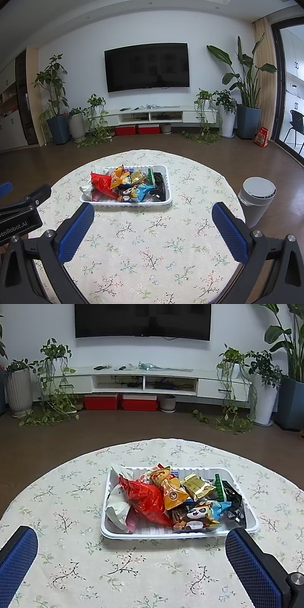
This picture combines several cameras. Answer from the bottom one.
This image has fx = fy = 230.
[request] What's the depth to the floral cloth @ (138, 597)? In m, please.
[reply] about 0.269 m
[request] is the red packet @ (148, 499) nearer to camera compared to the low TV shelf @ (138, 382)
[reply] yes
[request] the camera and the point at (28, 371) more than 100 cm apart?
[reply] yes
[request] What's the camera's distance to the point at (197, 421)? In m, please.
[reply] about 2.222 m
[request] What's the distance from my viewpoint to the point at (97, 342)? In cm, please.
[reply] about 216.7 cm
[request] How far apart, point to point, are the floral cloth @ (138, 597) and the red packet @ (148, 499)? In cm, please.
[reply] about 16.1 cm
